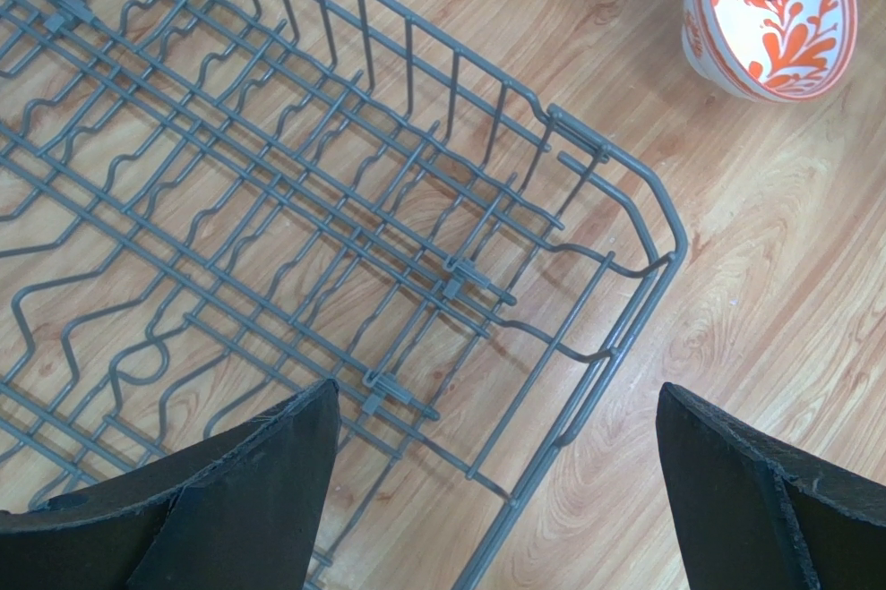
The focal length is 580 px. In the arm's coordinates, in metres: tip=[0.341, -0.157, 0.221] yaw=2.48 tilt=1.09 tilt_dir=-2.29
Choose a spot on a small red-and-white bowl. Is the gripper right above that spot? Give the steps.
Small red-and-white bowl: at (769, 47)
Spot straight below the gripper: (462, 429)
Error right in the image ≈ 0.182 m
Error up in the image ≈ 0.235 m
Image right, in the arm's axes = (cos(yaw), sin(yaw)) = (cos(2.48), sin(2.48)) = (-0.789, 0.614)
Image up, in the arm's axes = (-sin(yaw), cos(yaw)) = (-0.614, -0.789)
Move = error right × image right + error up × image up = 0.182 × (-0.789, 0.614) + 0.235 × (-0.614, -0.789) = (-0.288, -0.074) m
Goal = tip + move = (0.341, -0.157) + (-0.288, -0.074) = (0.053, -0.231) m
Distance to move = √((-0.288)² + (-0.074)²) = 0.297 m
Lined up (within 0.02 m)? 0.297 ≥ 0.02, so no
